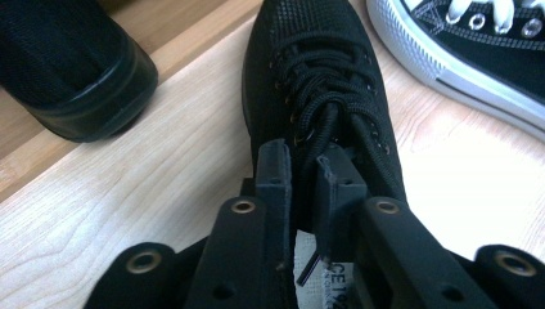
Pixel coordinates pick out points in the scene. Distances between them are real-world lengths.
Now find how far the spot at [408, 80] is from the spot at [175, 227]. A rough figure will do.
8 inches.

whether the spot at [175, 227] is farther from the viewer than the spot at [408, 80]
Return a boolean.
False

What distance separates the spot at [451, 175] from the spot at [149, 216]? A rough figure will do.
9 inches.

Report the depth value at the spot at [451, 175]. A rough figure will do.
8 inches.

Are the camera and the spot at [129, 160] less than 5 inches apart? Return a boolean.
False

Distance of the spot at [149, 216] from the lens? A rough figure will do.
8 inches.

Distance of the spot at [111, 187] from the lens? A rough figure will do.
8 inches.

